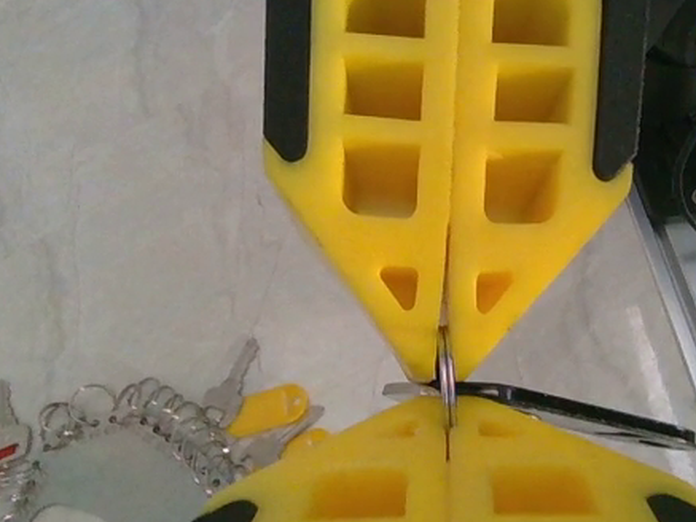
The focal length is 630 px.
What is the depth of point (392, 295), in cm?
8.6
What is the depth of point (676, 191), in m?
0.39
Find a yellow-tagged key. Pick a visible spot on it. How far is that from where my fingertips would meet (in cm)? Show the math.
Where the fingertips would meet: pixel (448, 431), depth ≈ 9.3 cm
Yellow-tagged key: pixel (273, 408), depth ≈ 34.8 cm
Ahead = object depth - fingertip depth = 34.8 - 9.3 = 25.5 cm
Right of the fingertips ≈ -9.6 cm
Down from the fingertips ≈ 8.4 cm
Distance = sqrt(ahead^2 + right^2 + down^2) = sqrt(25.5^2 + (-9.6)^2 + 8.4^2) = 28.5 cm
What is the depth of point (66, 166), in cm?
45.9
